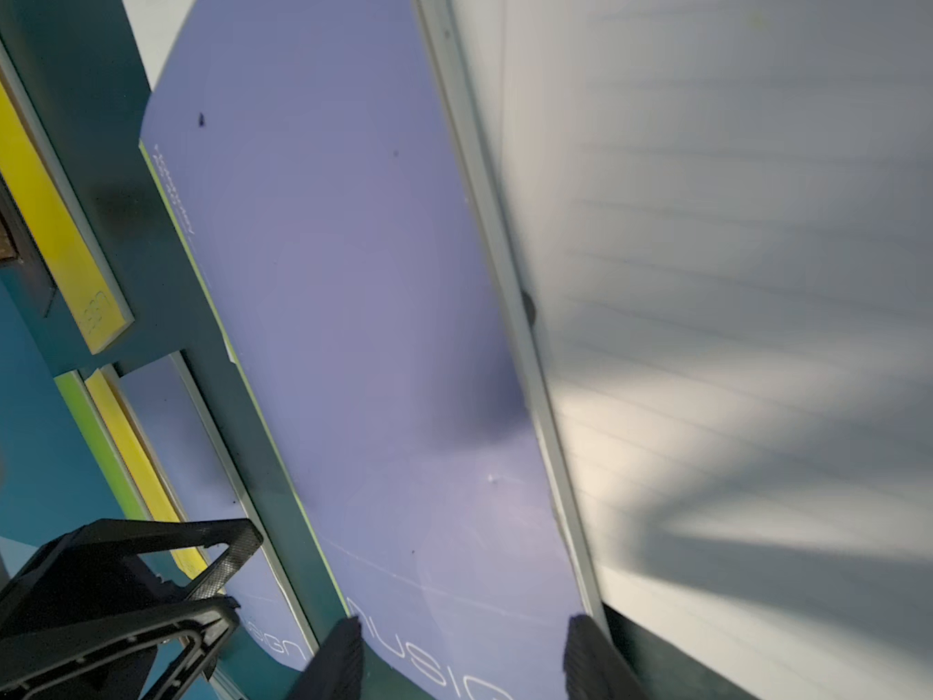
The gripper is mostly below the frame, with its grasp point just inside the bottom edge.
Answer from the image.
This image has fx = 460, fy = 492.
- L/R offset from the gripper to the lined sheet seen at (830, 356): Right 2.1 inches.
